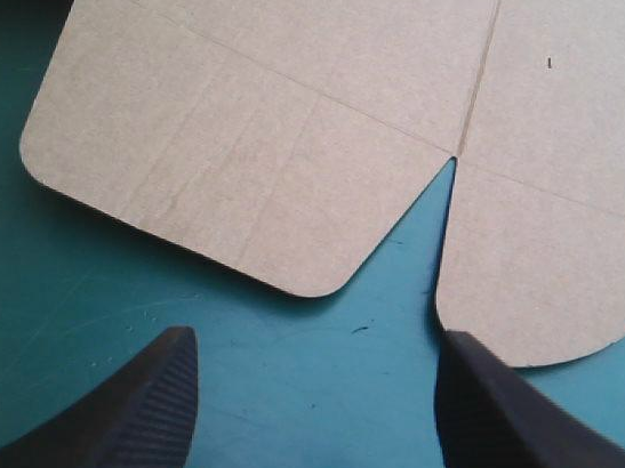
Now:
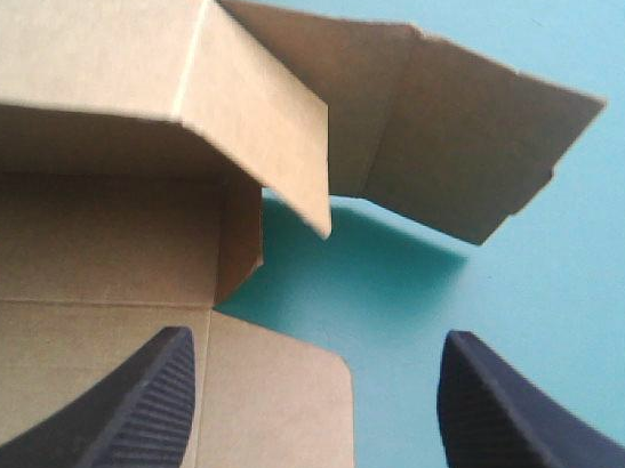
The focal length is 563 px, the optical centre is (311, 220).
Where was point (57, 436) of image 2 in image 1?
on the gripper
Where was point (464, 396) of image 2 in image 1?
on the gripper
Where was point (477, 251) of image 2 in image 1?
out of view
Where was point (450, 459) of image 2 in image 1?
on the gripper
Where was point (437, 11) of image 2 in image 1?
out of view
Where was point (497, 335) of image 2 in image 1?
out of view
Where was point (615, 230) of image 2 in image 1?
out of view
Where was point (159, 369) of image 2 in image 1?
on the gripper
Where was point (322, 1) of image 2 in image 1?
out of view
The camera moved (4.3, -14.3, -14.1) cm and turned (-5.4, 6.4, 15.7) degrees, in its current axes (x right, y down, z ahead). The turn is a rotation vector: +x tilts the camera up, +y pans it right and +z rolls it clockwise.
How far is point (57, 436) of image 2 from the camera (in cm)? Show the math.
Match in image 1: it moves with the camera, so can't triangulate
Depth ≈ 7.8 cm
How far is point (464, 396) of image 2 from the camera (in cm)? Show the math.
Match in image 1: it moves with the camera, so can't triangulate
Depth ≈ 10.5 cm
